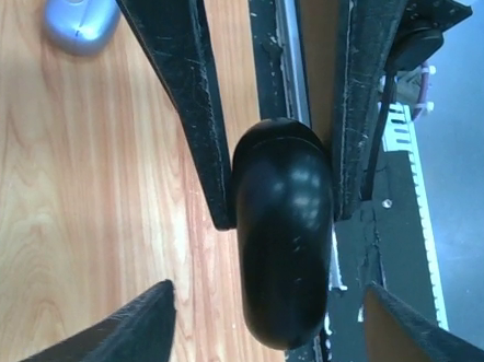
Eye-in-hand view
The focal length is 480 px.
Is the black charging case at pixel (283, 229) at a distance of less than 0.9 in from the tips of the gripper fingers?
no
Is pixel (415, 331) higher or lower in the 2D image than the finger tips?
lower
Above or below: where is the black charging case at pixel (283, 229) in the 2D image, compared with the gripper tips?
above
